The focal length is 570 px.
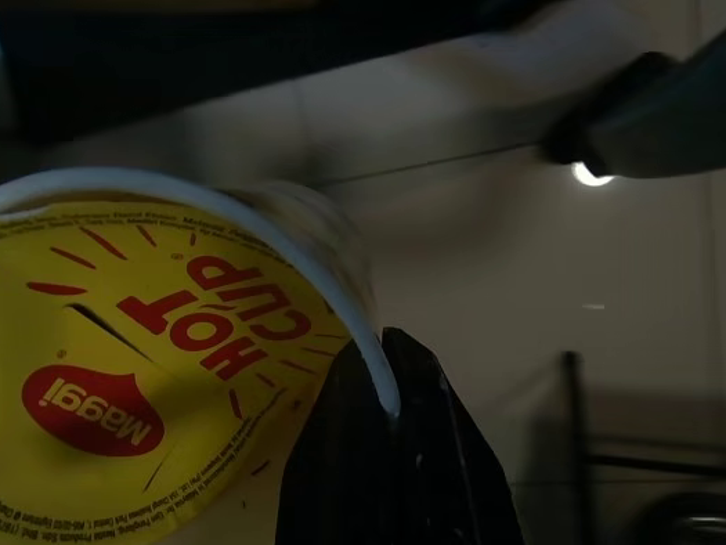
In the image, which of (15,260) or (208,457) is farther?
(208,457)

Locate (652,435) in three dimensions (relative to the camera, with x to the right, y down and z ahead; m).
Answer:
(0.461, 0.260, 0.900)

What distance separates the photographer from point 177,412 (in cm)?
12.1

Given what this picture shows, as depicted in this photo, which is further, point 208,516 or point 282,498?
point 208,516

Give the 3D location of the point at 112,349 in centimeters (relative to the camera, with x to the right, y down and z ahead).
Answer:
(-5.1, 1.5, 11.1)

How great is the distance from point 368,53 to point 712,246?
0.598 meters

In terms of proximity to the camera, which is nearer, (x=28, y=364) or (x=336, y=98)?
(x=28, y=364)

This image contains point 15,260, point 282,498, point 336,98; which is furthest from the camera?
point 336,98

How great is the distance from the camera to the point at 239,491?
0.124m

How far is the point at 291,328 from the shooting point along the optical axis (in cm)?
12.9

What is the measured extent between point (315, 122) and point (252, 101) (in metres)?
0.117

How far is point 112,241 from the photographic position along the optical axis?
0.097 m

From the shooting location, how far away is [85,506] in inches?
4.14

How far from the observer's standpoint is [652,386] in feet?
2.921

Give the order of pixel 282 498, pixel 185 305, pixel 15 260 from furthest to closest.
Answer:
pixel 185 305
pixel 15 260
pixel 282 498

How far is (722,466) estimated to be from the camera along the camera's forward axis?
89.7 cm

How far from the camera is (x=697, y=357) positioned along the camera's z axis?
34.44 inches

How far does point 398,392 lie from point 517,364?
879 millimetres

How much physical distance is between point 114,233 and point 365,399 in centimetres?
5.3

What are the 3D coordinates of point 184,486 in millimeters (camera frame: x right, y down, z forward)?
(-39, 46, 119)

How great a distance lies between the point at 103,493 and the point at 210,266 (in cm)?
5.0

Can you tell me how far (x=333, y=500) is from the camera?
0.065 meters
